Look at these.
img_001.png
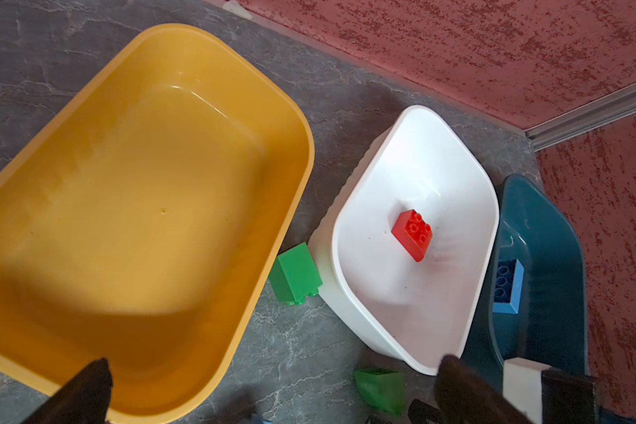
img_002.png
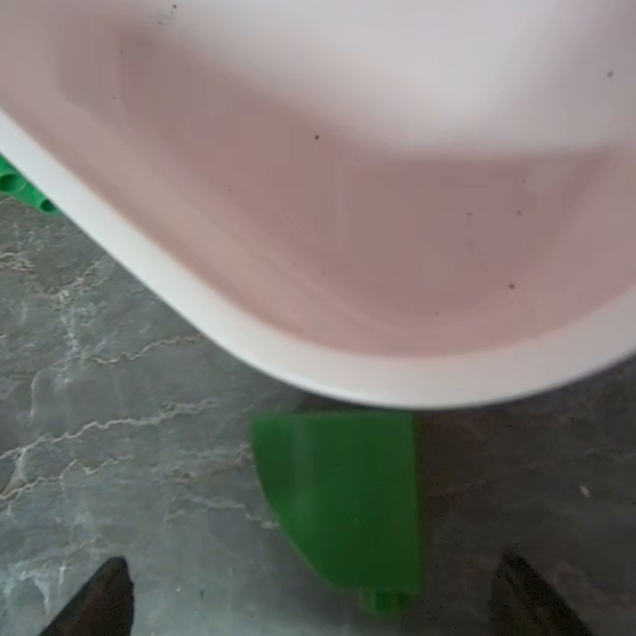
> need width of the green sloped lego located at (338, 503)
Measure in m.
Close to 0.028 m.
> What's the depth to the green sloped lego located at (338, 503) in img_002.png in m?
Close to 0.096 m.
